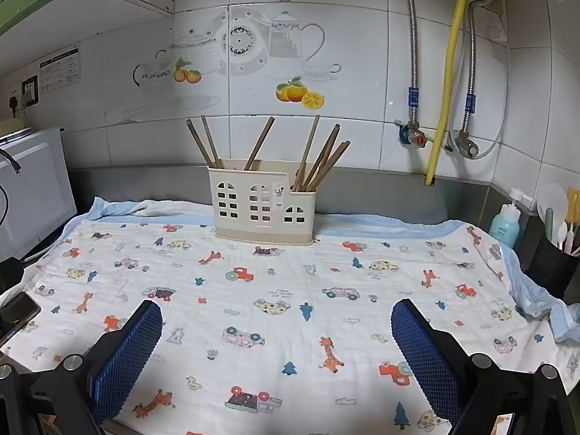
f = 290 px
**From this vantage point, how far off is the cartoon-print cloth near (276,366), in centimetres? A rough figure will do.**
30cm.

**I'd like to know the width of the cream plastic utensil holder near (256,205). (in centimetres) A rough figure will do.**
Around 19cm, I'd say.

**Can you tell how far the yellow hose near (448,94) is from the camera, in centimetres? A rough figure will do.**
Its depth is about 46cm.

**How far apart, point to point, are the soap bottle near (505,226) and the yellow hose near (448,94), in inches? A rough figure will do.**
approx 12in

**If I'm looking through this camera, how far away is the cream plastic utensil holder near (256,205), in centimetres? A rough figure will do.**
It's about 51cm away.

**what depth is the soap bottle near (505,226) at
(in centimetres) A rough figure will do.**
It's roughly 44cm from the lens.

